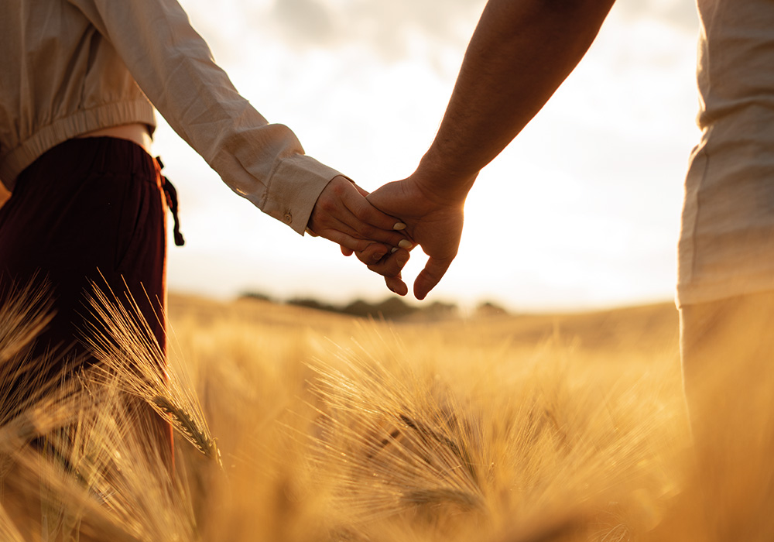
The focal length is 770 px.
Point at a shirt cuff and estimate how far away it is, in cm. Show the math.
Position in the image: (296, 190)
Opposite edges: (279, 220), (314, 159)
Apparent size = √((314 − 279)² + (220 − 159)²) = 70 px
Real size ≈ 9.7 cm
Distance from the camera = focal length × real size ÷ apparent size = 770 × 9.7 ÷ 70 = 106.7 cm
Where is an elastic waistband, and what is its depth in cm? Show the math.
Position in the image: (95, 159)
Opposite edges: (22, 171), (152, 159)
Apparent size = √((152 − 22)² + (171 − 159)²) = 131 px
Real size ≈ 16.8 cm
Distance from the camera = focal length × real size ÷ apparent size = 770 × 16.8 ÷ 131 = 98.7 cm
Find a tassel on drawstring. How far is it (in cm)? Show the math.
Position in the image: (172, 204)
Opposite edges: (160, 158), (182, 245)
Apparent size = √((182 − 160)² + (245 − 158)²) = 90 px
Real size ≈ 13.0 cm
Distance from the camera = focal length × real size ÷ apparent size = 770 × 13.0 ÷ 90 = 111.2 cm
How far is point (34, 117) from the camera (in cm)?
98.9
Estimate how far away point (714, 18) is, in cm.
73.9
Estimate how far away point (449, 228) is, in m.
1.113
